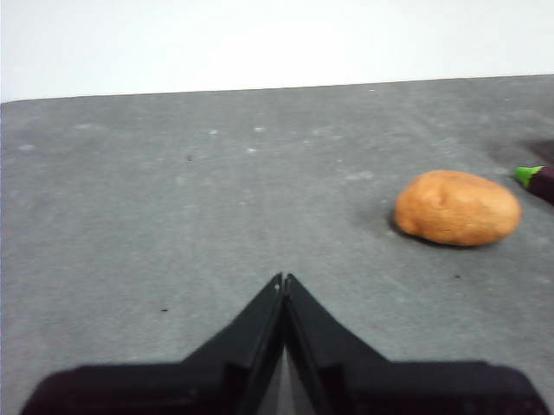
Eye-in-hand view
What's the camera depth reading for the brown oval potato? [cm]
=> 30.5 centimeters.
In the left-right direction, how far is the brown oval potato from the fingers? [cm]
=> 12.6 centimeters to the right.
